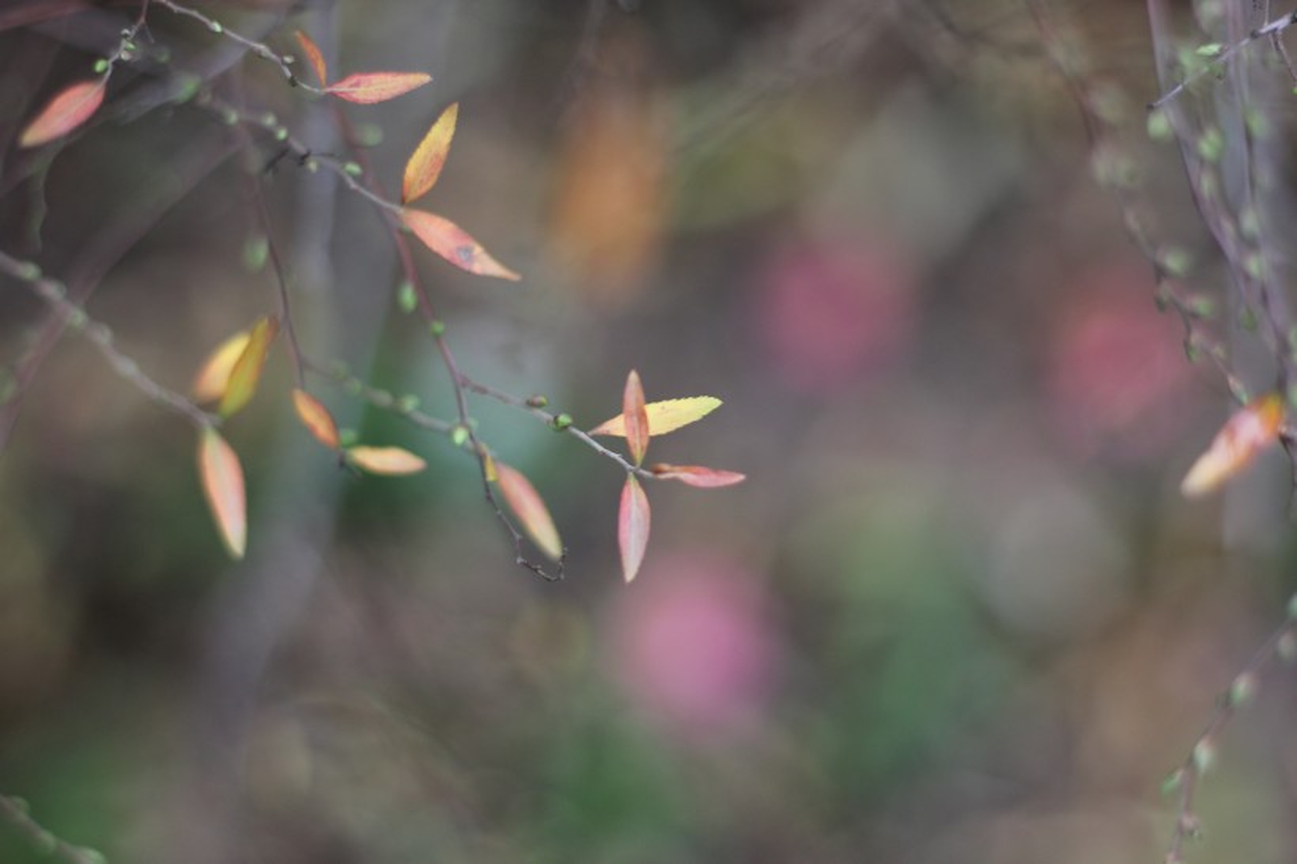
In the real world, the longest dimension of the leaf at (x=223, y=489) is about three centimetres.
